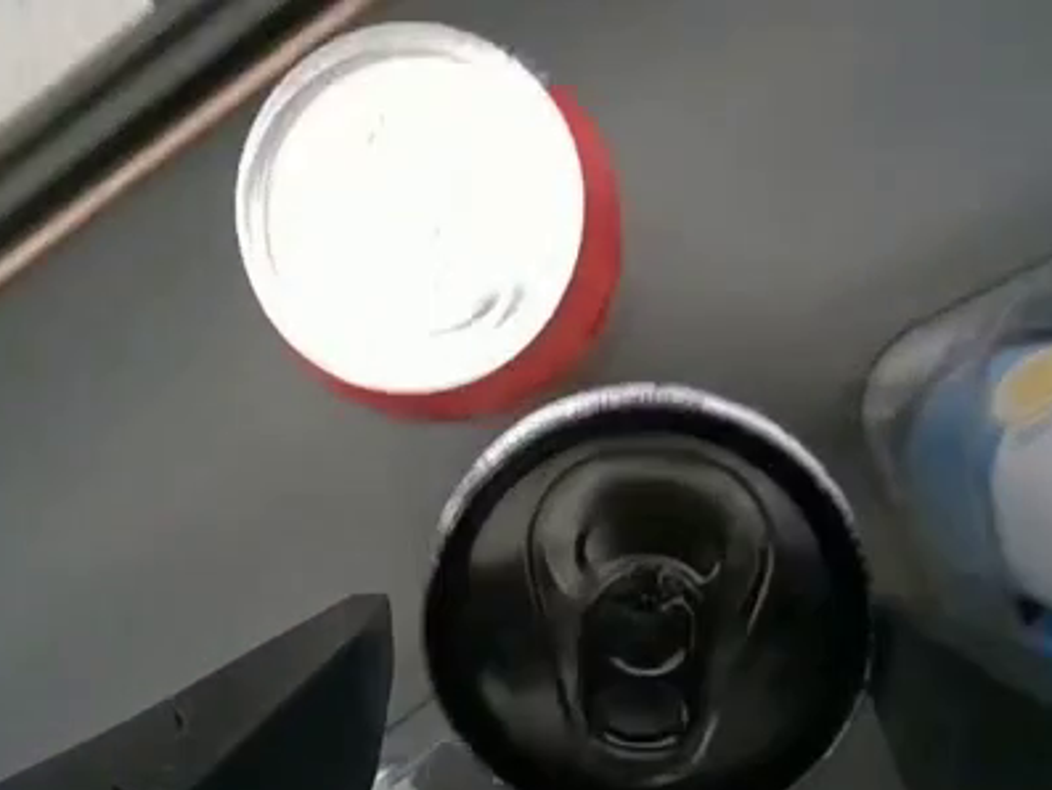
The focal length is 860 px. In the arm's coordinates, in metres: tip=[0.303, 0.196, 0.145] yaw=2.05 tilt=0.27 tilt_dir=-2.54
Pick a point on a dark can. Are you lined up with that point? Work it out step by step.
Dark can: pixel (647, 616)
Going straight down, the gripper lands at: (643, 634)
Error right in the image ≈ -0.001 m
Error up in the image ≈ 0.005 m
Image right, in the arm's axes = (cos(yaw), sin(yaw)) = (cos(2.05), sin(2.05)) = (-0.461, 0.887)
Image up, in the arm's axes = (-sin(yaw), cos(yaw)) = (-0.887, -0.461)
Move = error right * image right + error up * image up = -0.001 * (-0.461, 0.887) + 0.005 * (-0.887, -0.461) = (-0.004, -0.003) m
Goal = tip + move = (0.303, 0.196) + (-0.004, -0.003) = (0.299, 0.193) m
Distance to move = sqrt((-0.004)^2 + (-0.003)^2) = 0.005 m
Lined up (within 0.02 m)? 0.005 < 0.02, so yes
